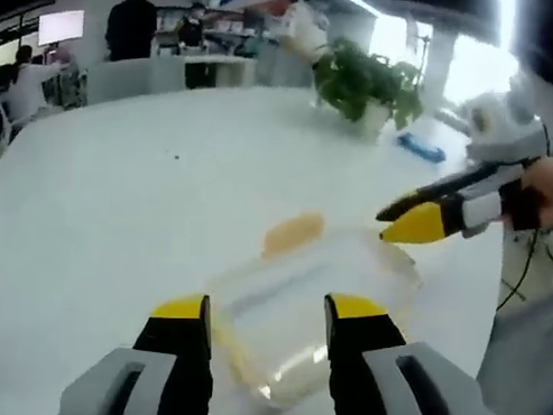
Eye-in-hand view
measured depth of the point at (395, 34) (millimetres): 3317
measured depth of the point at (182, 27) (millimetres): 2986
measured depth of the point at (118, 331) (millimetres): 172
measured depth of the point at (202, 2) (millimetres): 2932
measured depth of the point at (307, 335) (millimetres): 210
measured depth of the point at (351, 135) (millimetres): 692
